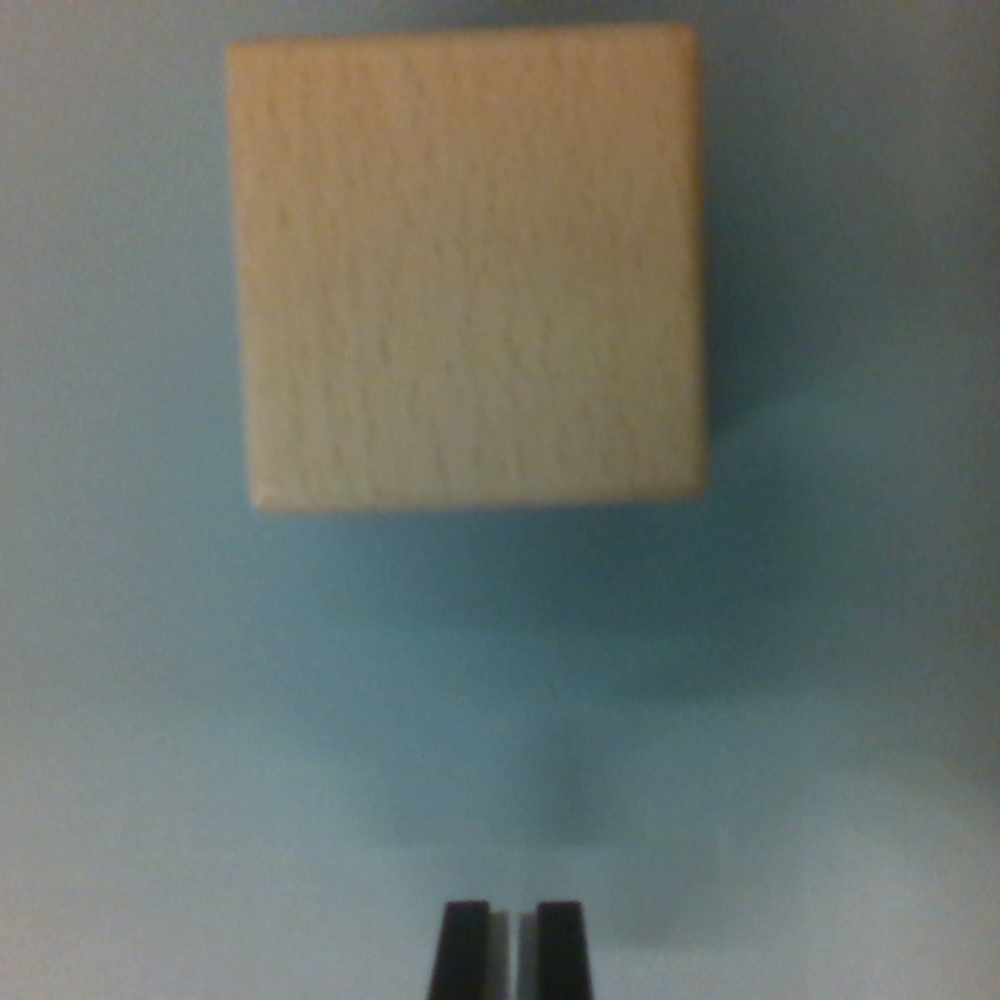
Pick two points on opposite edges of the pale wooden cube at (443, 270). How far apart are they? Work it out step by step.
Physical size ≈ 4.3 cm
Opposite edges: (237, 278), (702, 260)
Apparent size = √((702 - 237)² + (278 - 260)²) = 465 px
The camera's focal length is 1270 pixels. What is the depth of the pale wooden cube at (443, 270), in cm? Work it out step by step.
Depth = focal length · physical size / apparent size = 1270 · 4.3 / 465 = 11.7 cm
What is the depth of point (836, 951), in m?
0.167
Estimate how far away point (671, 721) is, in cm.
16.5
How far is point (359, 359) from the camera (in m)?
0.119
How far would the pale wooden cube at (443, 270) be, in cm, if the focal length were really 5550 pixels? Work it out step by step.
Depth = focal length · physical size / apparent size = 5550 · 4.3 / 465 = 51.3 cm
